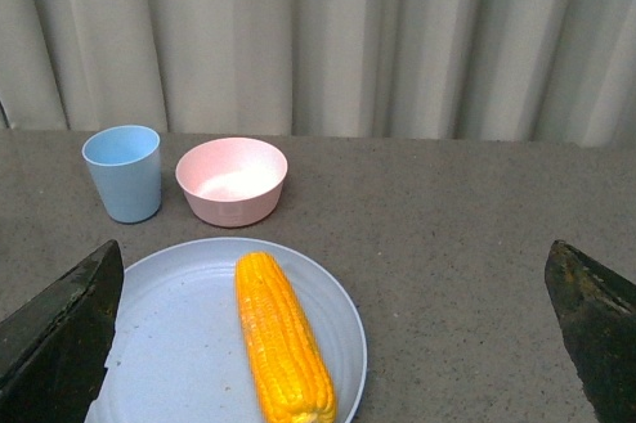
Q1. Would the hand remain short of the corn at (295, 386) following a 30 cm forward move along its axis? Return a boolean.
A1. false

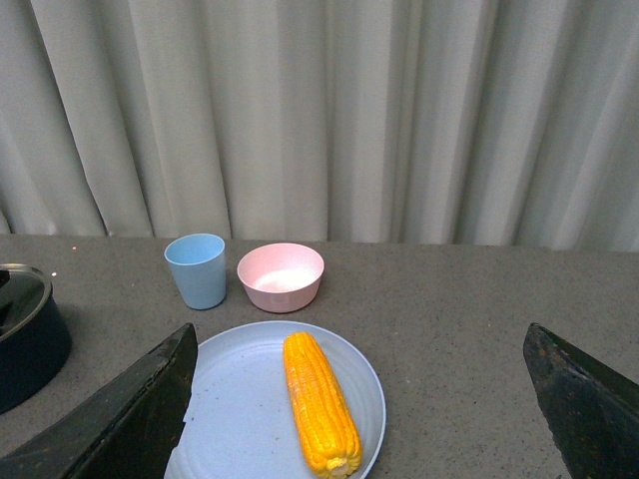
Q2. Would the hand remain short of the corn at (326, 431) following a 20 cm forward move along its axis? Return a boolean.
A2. false

